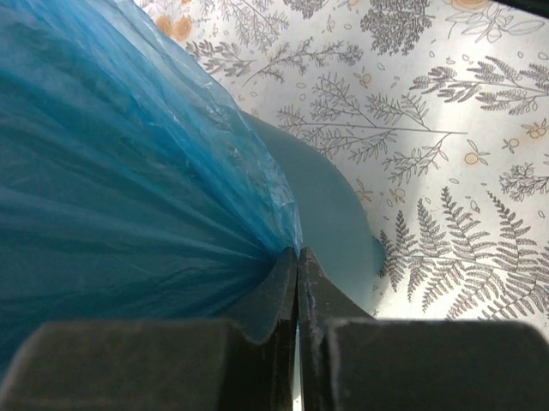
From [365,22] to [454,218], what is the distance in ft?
0.581

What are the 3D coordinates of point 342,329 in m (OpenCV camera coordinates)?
(0.006, 0.011, 0.033)

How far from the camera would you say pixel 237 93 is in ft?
1.267

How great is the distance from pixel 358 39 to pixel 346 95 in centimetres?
4.7

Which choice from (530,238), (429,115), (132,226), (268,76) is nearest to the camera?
(132,226)

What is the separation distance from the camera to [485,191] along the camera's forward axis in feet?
0.801

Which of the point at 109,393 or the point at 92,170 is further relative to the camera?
the point at 92,170

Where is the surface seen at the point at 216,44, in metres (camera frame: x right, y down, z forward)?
(-0.062, -0.175, 0.408)

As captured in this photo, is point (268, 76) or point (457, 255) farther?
point (268, 76)

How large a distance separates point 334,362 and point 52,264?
12.8cm

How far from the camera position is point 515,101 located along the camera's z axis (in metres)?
0.236

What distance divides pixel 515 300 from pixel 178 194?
0.222 metres

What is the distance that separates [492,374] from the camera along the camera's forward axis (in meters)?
0.029

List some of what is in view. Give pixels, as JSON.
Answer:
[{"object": "bin wall", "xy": [322, 206]}]

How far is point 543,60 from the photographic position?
8.97 inches

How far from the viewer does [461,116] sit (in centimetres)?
25.6

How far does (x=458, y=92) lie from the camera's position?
258mm

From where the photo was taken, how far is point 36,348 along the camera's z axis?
1.33 inches
